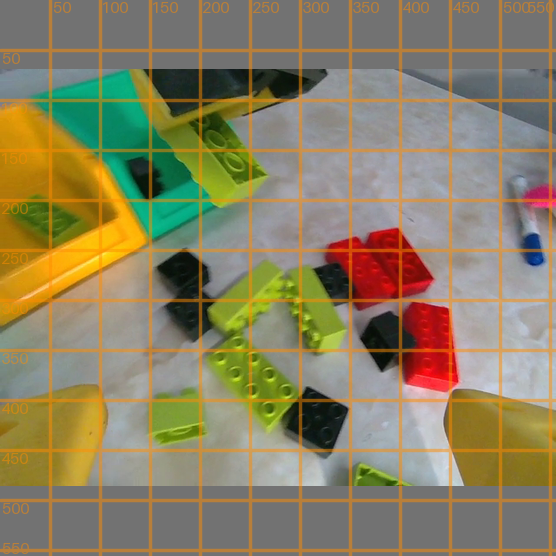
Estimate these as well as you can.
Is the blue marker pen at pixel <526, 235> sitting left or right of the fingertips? right
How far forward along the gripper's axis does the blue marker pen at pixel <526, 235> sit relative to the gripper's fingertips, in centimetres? 26.3
